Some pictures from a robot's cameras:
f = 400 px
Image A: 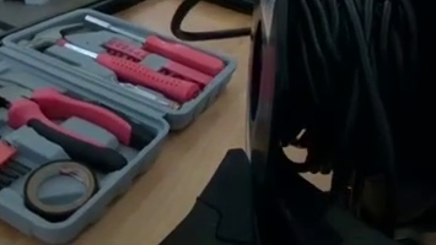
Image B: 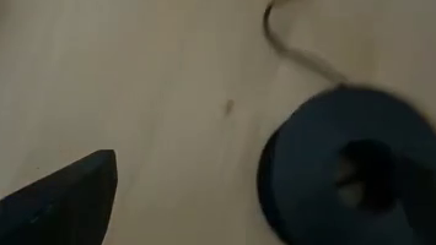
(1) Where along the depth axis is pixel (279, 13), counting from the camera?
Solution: around 200mm
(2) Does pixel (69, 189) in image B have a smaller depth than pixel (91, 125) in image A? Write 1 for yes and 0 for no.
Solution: 1
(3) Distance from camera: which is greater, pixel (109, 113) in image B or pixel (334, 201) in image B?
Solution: pixel (109, 113) in image B
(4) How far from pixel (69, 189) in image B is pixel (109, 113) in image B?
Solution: around 105mm
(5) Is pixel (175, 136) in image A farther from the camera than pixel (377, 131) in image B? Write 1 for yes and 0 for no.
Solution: 1
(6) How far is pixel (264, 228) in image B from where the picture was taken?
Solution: around 175mm
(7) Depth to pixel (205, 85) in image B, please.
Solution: around 189mm
